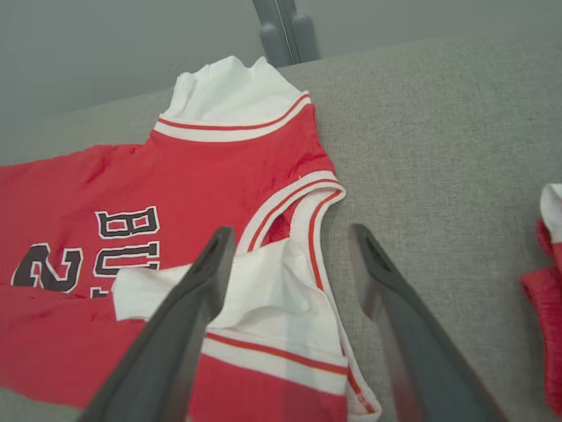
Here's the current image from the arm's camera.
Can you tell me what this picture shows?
A red jersey with white and red trim and black lettering lies crumpled on a grey surface beneath two dark gripper fingers, with another bit of red and white fabric at the right edge.

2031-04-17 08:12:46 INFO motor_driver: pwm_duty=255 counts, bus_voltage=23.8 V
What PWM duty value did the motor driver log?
255 counts

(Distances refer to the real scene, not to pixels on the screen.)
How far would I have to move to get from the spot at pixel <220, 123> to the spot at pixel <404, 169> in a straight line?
~15.0 centimeters.

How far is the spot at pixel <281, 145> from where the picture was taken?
~21.8 centimeters.

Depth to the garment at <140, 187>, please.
~24.9 centimeters.

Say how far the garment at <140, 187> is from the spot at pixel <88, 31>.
~48.1 centimeters.

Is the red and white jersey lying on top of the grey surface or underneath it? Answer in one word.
On

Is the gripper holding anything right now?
No, nothing is between its fingers.

